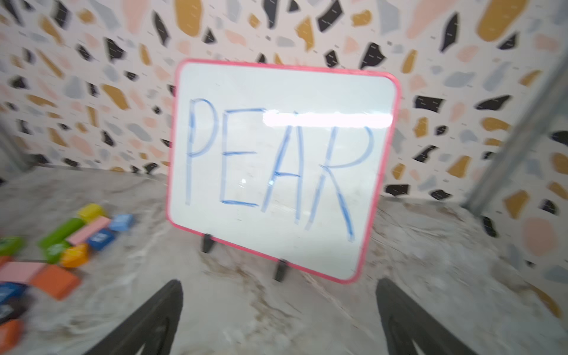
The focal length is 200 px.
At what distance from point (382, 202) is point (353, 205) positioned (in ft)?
0.718

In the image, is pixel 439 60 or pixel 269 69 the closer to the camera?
pixel 269 69

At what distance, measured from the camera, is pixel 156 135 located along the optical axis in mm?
498

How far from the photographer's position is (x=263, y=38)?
14.36 inches

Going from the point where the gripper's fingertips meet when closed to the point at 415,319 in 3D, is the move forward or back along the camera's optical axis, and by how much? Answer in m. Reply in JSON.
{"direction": "back", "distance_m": 0.025}

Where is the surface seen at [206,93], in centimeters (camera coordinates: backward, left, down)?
(-32.9, 12.1, -12.7)

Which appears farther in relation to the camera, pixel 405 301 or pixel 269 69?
pixel 269 69

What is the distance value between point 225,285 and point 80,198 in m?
0.421

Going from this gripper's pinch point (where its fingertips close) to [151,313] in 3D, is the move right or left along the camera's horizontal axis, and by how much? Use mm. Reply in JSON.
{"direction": "left", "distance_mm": 48}

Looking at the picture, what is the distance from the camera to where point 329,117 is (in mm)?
280

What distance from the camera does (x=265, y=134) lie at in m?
0.308

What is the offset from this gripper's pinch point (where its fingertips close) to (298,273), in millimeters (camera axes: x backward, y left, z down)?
(-230, -30, 97)

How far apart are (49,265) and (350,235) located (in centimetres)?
47.0

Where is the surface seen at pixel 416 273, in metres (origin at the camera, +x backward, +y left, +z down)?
(-0.326, -0.223, 0.148)

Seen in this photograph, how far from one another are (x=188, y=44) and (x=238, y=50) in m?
0.099

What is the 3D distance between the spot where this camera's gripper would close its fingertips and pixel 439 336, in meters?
0.059

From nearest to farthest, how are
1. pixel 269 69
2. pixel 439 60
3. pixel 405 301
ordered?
pixel 405 301, pixel 269 69, pixel 439 60

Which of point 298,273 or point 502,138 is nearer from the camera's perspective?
point 298,273

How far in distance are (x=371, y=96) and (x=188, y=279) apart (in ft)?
1.210

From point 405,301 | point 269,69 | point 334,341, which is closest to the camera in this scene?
point 405,301

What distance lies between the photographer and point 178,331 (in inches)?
10.35

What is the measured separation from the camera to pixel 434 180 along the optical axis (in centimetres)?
46.1

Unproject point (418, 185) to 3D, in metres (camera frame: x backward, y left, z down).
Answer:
(-0.474, -0.329, 0.020)

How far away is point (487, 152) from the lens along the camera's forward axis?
1.357ft

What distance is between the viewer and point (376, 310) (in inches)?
11.15

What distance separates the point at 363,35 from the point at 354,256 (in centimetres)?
34.1

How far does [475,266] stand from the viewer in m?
0.336
